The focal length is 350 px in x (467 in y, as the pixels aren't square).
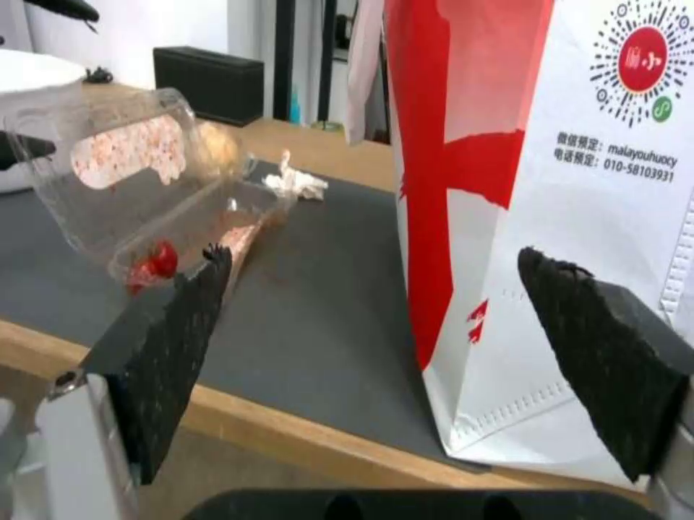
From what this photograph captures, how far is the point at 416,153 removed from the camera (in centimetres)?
23.3

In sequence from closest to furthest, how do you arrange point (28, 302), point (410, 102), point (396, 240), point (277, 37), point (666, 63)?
point (666, 63) < point (410, 102) < point (28, 302) < point (396, 240) < point (277, 37)

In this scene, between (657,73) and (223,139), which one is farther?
(223,139)

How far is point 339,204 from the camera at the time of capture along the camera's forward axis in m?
0.517

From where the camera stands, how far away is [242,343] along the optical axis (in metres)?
0.297

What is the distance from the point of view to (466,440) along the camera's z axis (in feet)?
0.779

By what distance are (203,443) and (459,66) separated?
26.1 cm

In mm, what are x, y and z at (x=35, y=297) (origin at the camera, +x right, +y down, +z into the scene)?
(-261, 23, 296)

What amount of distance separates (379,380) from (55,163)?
0.932 feet

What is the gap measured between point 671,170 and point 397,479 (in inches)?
8.01

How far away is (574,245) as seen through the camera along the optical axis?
0.183 metres

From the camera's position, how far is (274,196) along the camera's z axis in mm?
442

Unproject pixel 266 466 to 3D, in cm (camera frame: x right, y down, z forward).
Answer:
(-5.9, 11.4, 26.0)

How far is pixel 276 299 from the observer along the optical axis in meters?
0.344

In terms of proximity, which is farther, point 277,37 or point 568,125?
point 277,37

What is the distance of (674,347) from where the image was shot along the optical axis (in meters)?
0.074

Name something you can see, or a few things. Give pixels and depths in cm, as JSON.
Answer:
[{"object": "bag", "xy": [579, 181], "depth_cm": 17.4}]

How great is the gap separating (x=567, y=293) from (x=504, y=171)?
98 millimetres
